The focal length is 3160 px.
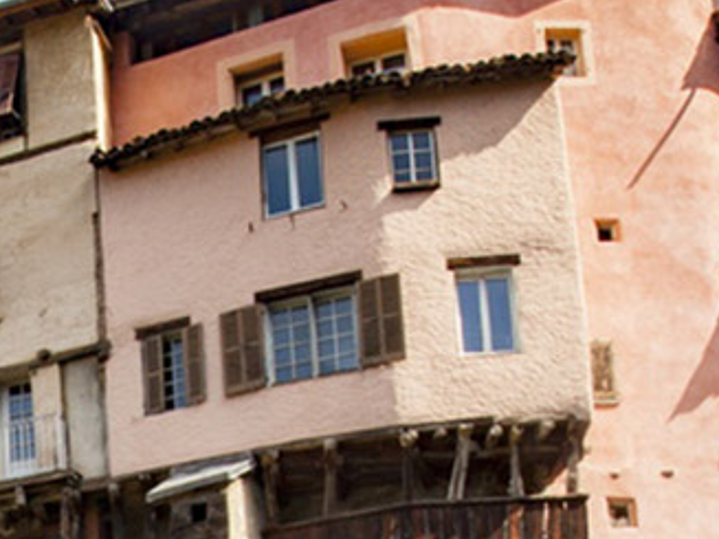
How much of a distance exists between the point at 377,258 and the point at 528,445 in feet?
9.95

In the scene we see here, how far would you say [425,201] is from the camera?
131 feet

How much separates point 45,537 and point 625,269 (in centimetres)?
793

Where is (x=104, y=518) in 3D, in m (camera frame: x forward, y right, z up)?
(39.83, -3.18, -3.13)

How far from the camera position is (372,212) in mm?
39796

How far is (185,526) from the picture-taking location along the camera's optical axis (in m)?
38.6

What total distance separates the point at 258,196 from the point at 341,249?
5.13 ft

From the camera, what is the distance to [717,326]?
40342 millimetres

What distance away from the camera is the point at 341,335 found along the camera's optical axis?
39.2 metres

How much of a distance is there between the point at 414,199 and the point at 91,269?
4.51m

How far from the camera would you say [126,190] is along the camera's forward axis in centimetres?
4170

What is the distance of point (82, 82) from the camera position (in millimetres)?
42878

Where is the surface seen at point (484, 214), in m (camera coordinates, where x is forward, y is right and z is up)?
(39.76, 1.49, 0.67)

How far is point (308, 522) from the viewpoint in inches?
1504

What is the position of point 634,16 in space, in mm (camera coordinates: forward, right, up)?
(42437, 3481, 3278)

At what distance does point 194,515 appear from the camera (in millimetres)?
38531

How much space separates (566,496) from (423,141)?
5086 millimetres

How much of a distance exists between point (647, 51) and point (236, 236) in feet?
19.5
